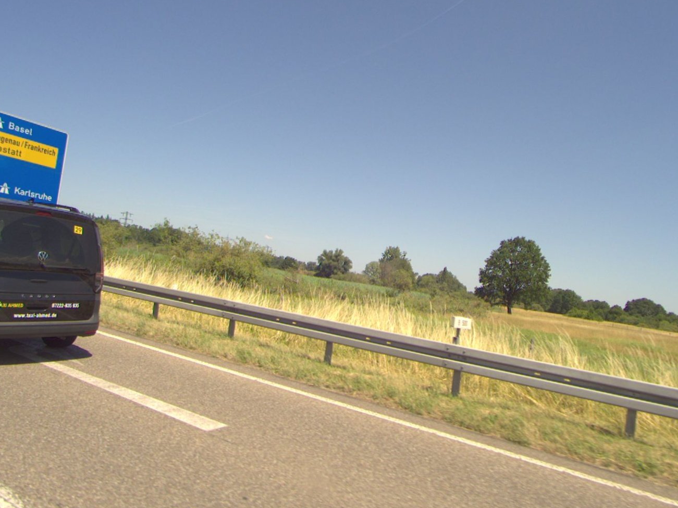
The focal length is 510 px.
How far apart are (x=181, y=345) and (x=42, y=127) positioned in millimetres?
14627

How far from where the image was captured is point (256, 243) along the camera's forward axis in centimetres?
4676

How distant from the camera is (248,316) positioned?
8395 millimetres

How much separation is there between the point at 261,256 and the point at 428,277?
117ft

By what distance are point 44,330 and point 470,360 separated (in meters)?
4.74

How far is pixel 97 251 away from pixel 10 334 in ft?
6.40

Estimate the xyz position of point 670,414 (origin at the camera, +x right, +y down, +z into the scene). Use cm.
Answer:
(343, 159, 514)

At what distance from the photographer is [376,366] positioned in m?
8.74

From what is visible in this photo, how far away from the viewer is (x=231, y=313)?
8631 millimetres

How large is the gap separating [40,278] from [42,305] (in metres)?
0.25

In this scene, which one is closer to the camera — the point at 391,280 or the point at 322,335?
the point at 322,335

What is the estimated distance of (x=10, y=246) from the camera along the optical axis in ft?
16.0

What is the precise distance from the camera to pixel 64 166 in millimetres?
19244

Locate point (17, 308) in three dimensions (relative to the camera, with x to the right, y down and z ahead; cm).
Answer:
(-296, 49, 486)

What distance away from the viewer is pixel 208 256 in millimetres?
41828

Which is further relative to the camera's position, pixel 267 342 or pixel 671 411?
pixel 267 342

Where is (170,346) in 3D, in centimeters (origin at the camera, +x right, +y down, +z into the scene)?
(-259, 138, 802)

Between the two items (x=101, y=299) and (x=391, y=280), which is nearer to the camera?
(x=101, y=299)

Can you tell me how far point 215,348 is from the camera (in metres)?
7.83

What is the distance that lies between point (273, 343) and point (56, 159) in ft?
47.1

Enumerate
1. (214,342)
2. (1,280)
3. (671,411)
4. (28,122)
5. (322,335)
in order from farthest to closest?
(28,122)
(214,342)
(322,335)
(671,411)
(1,280)

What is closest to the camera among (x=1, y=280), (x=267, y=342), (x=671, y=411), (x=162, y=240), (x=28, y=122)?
(x=1, y=280)

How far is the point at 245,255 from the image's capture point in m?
42.8
